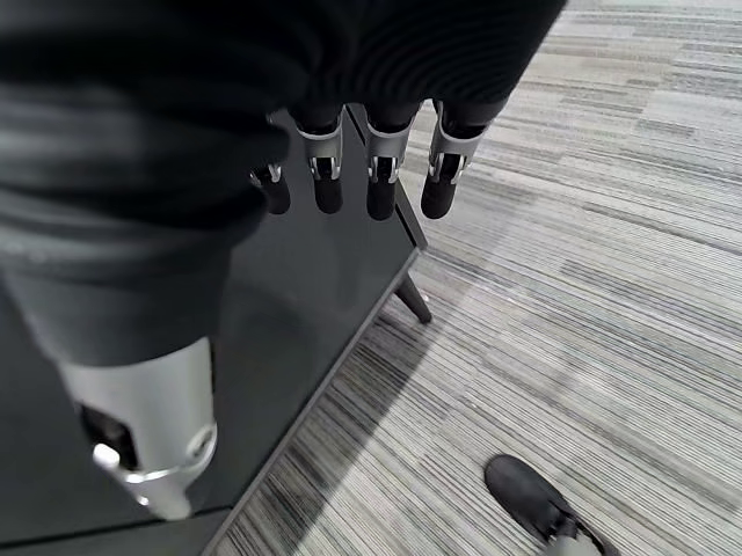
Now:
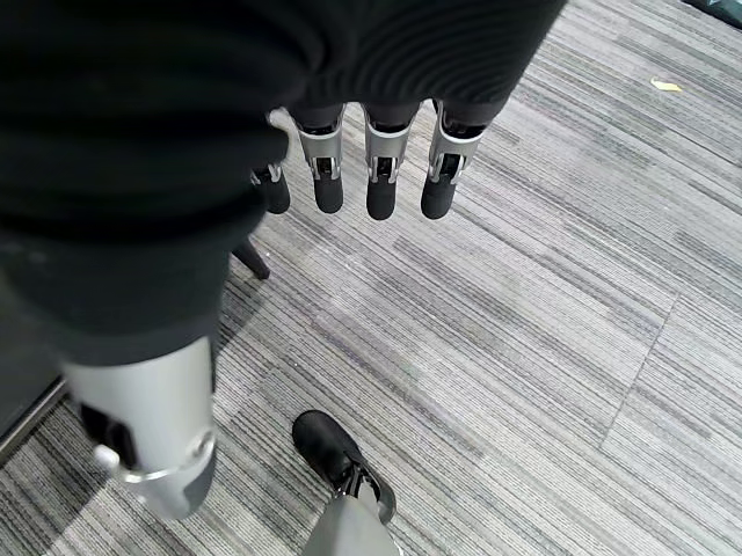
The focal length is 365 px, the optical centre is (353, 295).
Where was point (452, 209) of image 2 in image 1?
[627, 220]
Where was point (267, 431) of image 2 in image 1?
[456, 476]
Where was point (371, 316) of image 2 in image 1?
[550, 349]
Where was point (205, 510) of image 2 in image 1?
[405, 552]
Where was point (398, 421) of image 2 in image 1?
[609, 467]
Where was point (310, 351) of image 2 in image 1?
[486, 391]
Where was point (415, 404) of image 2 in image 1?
[628, 448]
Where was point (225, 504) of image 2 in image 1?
[426, 550]
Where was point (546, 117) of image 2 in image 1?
[723, 98]
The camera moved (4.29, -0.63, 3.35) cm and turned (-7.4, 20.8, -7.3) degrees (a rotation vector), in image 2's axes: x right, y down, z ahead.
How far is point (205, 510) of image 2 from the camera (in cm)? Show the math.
Same point in image 1: (405, 552)
Lens distortion: small
Corrected for the turn = (405, 552) rotated by (7.4, -20.8, 7.3) degrees = (243, 489)
Parallax in x = 243 − 205 = 38 px
Pixels from centre = 243 − 353 = -110 px
Depth = (focal length × move right − pixels from centre × move ahead) ÷ parallax = (365 × 4.29 − (-110) × 3.35) ÷ 38 = (1565.85 − (-368.5)) ÷ 38 = 1934.35 ÷ 38 = 50.9 cm
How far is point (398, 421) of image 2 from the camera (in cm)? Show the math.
Same point in image 1: (609, 467)
Lens distortion: small
Corrected for the turn = (609, 467) rotated by (7.4, -20.8, 7.3) degrees = (423, 410)
Parallax in x = 423 − 398 = 25 px
Pixels from centre = 423 − 353 = 70 px
Depth = (focal length × move right − pixels from centre × move ahead) ÷ parallax = (365 × 4.29 − 70 × 3.35) ÷ 25 = (1565.85 − 234.5) ÷ 25 = 1331.35 ÷ 25 = 53.3 cm
